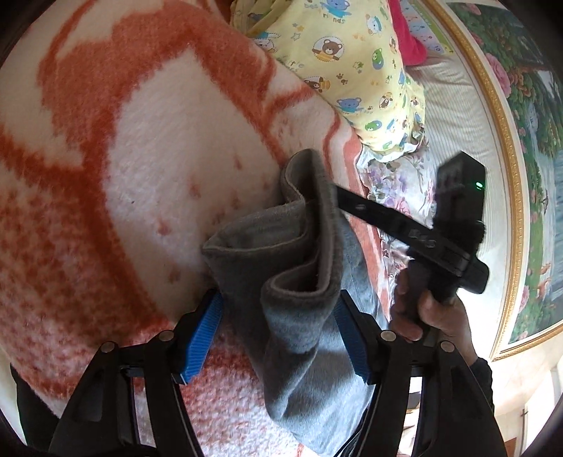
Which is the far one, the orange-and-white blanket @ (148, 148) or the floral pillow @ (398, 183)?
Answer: floral pillow
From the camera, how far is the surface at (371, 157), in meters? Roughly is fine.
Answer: 0.37
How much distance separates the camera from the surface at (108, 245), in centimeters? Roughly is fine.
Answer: 8
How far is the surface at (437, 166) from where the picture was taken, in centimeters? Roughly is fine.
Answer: 47
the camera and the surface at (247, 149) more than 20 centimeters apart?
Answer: no
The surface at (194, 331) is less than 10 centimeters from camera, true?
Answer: yes
